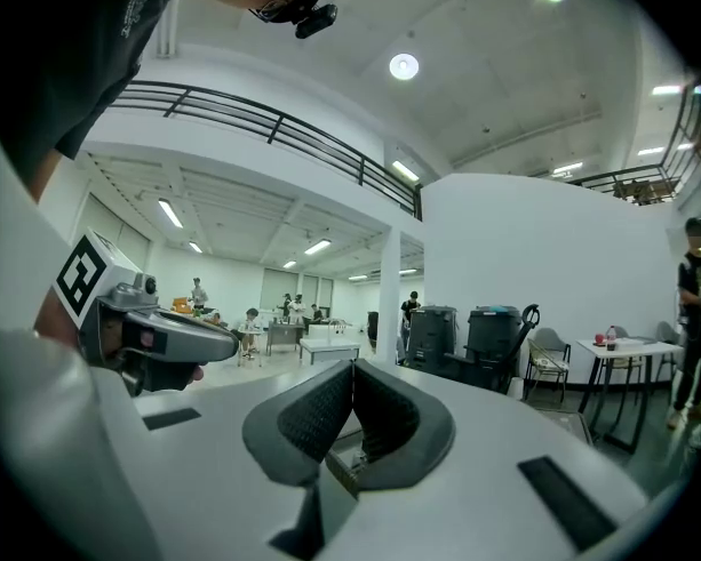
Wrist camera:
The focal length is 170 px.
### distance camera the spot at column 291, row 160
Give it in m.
The spot at column 291, row 160 has a depth from the camera of 1.80m.

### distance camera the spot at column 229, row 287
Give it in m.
The spot at column 229, row 287 has a depth from the camera of 5.17m.

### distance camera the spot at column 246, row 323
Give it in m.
The spot at column 246, row 323 has a depth from the camera of 2.88m.

